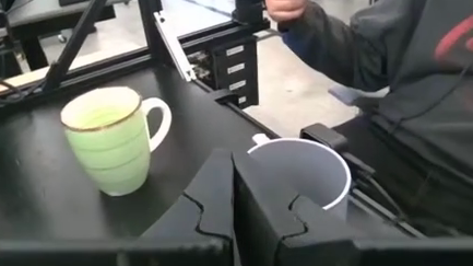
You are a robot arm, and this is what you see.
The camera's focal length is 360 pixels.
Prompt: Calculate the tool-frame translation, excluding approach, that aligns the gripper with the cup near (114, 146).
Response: Left: 95 mm, down: 103 mm.

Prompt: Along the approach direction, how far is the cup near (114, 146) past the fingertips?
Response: ~222 mm.

